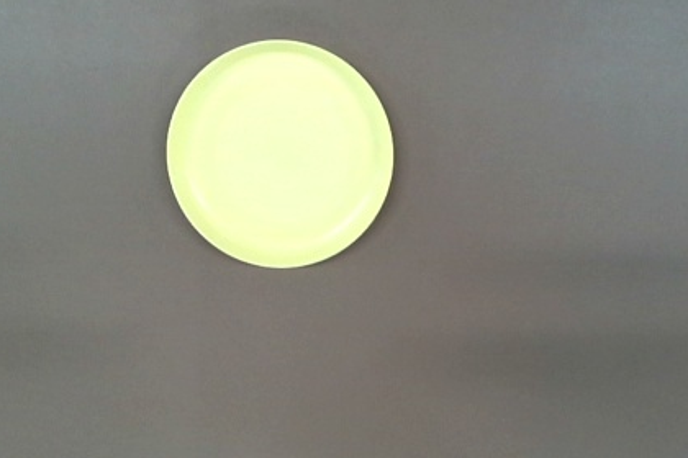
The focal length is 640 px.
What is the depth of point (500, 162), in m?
0.527
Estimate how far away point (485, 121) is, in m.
0.520
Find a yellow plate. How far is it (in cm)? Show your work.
Location: (280, 154)
Opposite edges: (280, 41), (280, 267)
Apparent size = 267 − 41 = 226 px
True size ≈ 18.5 cm
Depth = focal length × true size ÷ apparent size = 640 × 18.5 ÷ 226 = 52.4 cm
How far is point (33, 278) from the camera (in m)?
0.556
